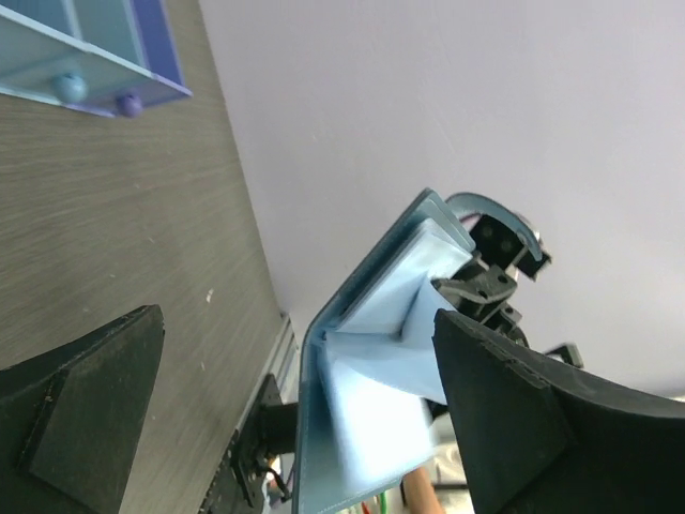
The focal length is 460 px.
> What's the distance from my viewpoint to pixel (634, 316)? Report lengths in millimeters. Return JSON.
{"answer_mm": 847}
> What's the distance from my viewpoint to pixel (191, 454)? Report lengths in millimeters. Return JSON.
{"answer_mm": 409}
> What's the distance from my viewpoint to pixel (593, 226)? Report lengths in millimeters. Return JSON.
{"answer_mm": 808}
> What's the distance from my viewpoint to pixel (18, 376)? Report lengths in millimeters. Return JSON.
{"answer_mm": 82}
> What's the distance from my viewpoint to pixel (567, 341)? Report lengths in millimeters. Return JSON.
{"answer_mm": 859}
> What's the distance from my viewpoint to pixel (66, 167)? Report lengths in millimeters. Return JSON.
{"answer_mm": 316}
